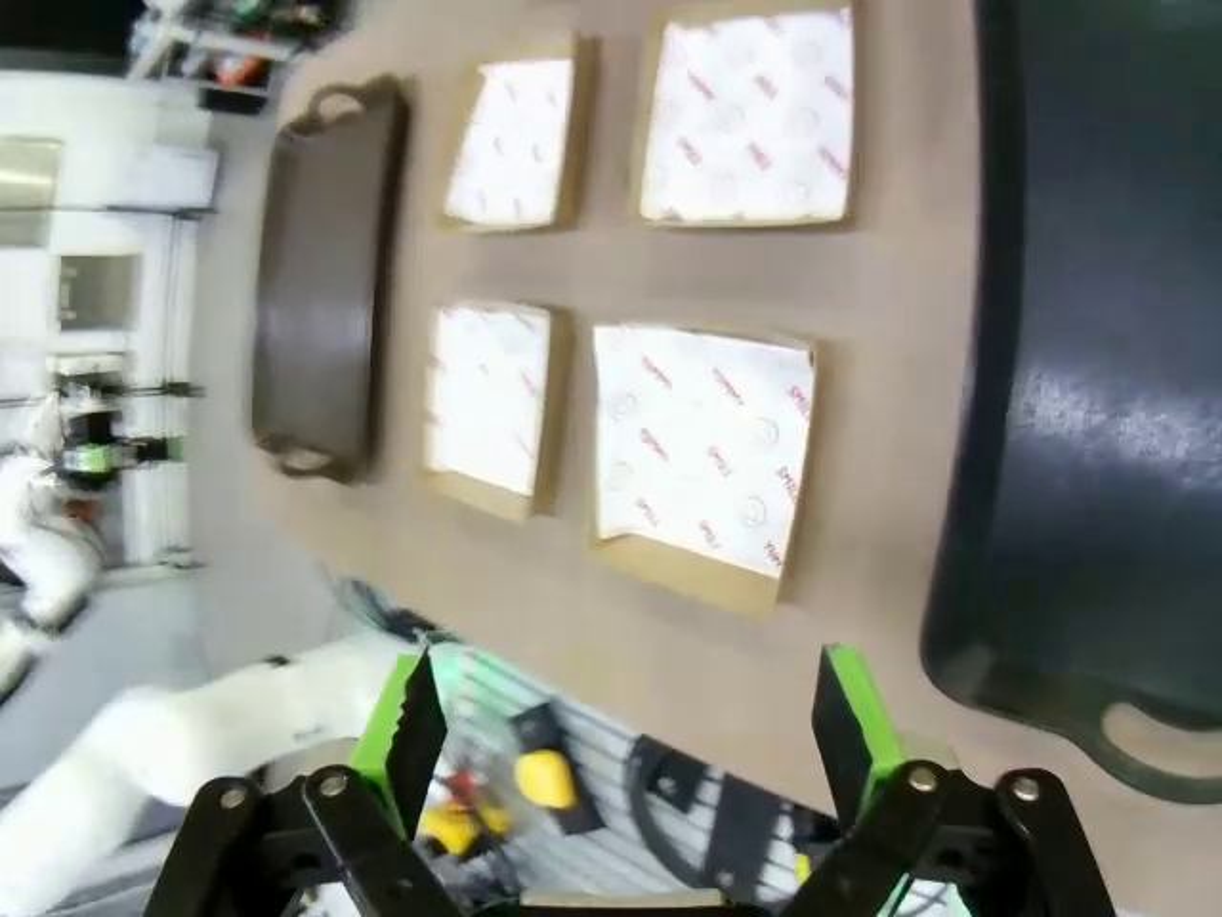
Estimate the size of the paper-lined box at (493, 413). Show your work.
Actual size ~ 15.1 cm
Endpoints: (482, 509), (507, 302)
Apparent size = sqrt((507 - 482)**2 + (509 - 302)**2) = 209 px
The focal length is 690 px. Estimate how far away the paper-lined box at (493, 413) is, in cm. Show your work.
Depth = focal length * actual size / apparent size = 690 * 15.1 / 209 = 49.9 cm
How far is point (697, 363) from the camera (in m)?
0.384
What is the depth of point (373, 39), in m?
0.601
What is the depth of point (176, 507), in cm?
346.4
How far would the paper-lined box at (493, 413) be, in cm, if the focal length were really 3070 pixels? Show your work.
Depth = focal length * actual size / apparent size = 3070 * 15.1 / 209 = 221.8 cm
